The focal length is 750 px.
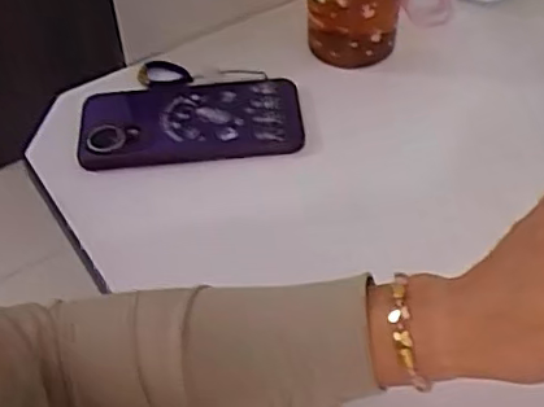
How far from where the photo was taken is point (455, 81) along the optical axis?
1.954 feet

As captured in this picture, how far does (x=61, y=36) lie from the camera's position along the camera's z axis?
150.1 centimetres

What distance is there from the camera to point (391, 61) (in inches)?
24.15

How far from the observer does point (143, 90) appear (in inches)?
23.28

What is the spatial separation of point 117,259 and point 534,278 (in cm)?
28.4

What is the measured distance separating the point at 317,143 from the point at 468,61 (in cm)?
15.9

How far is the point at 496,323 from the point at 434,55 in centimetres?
35.2

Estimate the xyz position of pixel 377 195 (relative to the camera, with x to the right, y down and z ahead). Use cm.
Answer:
(7.0, -0.6, 50.7)

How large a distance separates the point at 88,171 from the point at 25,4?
41.08 inches

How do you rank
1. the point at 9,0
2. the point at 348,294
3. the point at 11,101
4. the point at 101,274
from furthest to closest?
the point at 11,101, the point at 9,0, the point at 101,274, the point at 348,294

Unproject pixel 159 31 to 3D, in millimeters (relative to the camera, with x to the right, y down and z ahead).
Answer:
(-98, -149, 650)

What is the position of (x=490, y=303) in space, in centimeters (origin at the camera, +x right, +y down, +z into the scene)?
(9.3, 4.3, 32.2)

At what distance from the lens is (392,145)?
0.528m

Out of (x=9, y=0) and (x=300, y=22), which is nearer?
(x=300, y=22)

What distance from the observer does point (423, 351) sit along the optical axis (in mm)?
335

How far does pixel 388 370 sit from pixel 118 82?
34.6cm

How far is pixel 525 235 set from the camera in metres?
0.330

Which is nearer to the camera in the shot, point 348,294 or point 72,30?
point 348,294

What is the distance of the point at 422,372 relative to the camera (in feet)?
1.109

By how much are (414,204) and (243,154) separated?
127 mm

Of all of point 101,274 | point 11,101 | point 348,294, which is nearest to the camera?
point 348,294

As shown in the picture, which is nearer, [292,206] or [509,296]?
[509,296]

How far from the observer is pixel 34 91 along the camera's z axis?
1.576 metres
